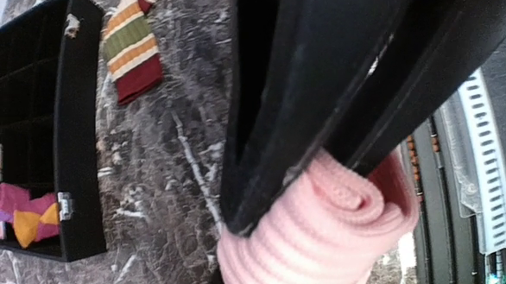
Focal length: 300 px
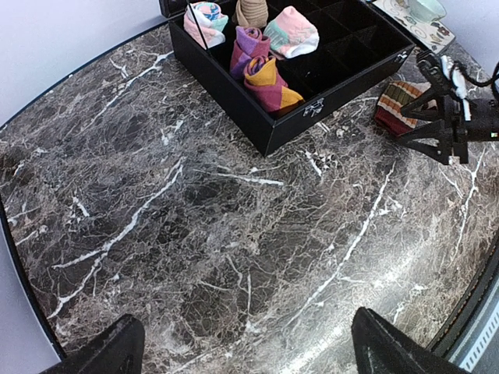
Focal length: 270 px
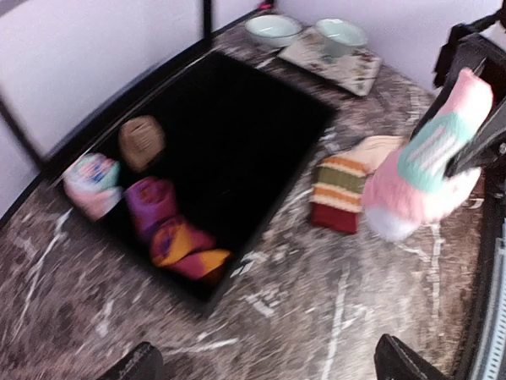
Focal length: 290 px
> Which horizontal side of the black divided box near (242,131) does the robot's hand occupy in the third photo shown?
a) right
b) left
a
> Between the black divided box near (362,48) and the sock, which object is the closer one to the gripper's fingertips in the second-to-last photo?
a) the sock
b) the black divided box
a
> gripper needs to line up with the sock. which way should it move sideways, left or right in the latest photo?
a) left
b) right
b
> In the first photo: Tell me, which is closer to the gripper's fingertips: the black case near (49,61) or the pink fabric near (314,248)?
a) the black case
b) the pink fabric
b
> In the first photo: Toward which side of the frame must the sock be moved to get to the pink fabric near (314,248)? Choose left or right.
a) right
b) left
a
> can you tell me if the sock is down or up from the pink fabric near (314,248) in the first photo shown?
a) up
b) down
a
